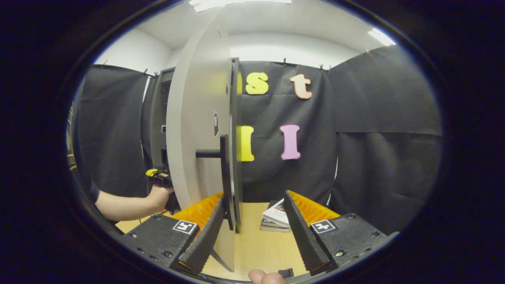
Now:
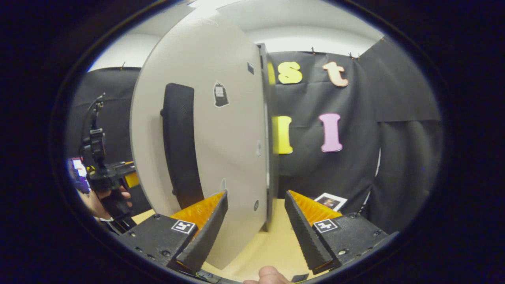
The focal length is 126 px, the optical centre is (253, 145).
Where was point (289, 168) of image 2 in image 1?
[251, 174]
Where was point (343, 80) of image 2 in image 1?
[308, 92]
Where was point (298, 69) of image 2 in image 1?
[266, 80]
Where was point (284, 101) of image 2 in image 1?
[248, 112]
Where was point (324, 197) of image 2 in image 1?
hidden
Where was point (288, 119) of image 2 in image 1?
[251, 129]
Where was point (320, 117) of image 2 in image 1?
[281, 128]
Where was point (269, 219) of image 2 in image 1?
[238, 222]
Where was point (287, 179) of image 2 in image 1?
[249, 185]
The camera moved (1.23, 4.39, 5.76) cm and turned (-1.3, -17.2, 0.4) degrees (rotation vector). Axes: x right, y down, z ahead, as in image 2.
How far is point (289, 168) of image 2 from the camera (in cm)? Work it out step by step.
In image 1: (251, 174)
Lens distortion: too large to triangulate
Depth by eye ≈ 72.1 cm
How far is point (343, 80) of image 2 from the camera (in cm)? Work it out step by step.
In image 1: (308, 92)
Lens distortion: too large to triangulate
Depth by eye ≈ 65.4 cm
